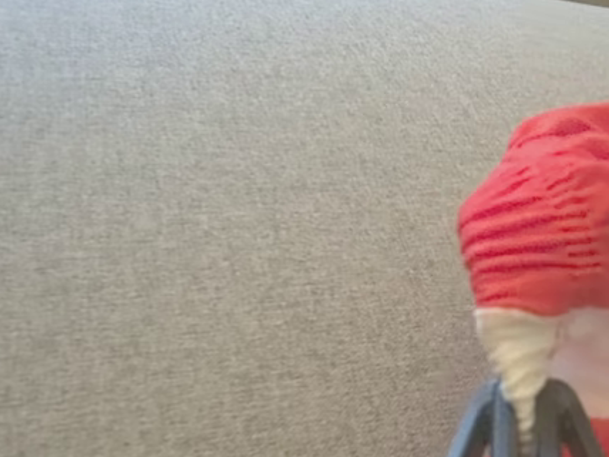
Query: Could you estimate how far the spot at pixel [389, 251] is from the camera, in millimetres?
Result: 209
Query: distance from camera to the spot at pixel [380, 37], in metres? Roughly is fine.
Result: 0.31
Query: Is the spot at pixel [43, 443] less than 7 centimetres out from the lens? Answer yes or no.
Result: no
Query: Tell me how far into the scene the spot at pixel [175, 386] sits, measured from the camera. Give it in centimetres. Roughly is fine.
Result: 17
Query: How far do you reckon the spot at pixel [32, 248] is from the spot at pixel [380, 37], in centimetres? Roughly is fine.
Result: 18
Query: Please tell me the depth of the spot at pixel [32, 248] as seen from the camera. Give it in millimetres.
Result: 195
